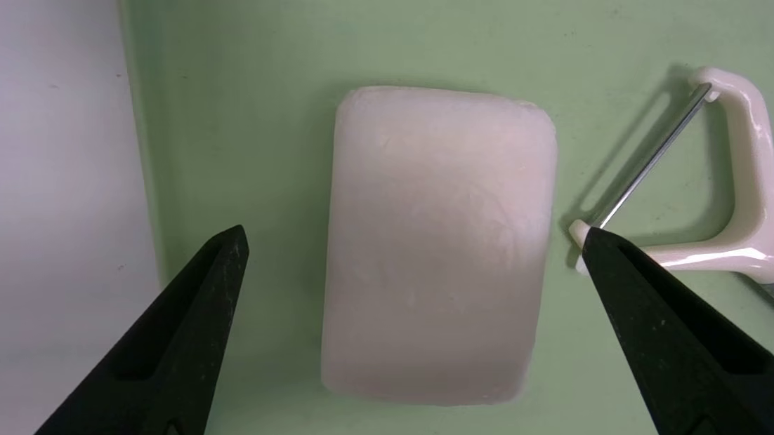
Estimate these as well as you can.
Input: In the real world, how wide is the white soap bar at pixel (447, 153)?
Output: 6.0 centimetres wide.
